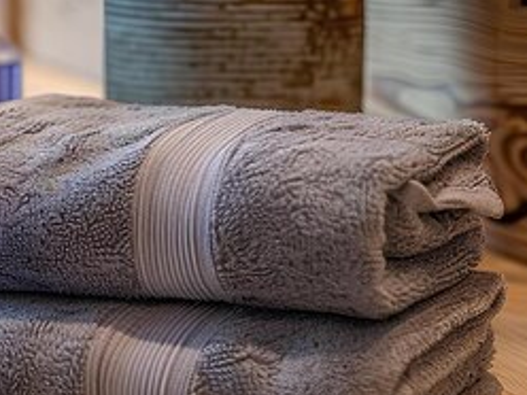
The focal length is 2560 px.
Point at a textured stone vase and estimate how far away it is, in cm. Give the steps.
Location: (234, 28)
Edge pixels: (105, 24), (362, 35)
Size in pixels = √((362 − 105)² + (35 − 24)²) = 257 px
True size ≈ 15.1 cm
Distance = focal length × true size / size in pixels = 2560 × 15.1 / 257 = 150.4 cm
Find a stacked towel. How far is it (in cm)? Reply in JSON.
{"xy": [234, 270], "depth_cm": 117.0}
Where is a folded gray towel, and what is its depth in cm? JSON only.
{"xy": [196, 374], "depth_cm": 116.9}
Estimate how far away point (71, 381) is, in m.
1.198
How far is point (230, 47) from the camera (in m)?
1.489
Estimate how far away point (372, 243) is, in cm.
114.1
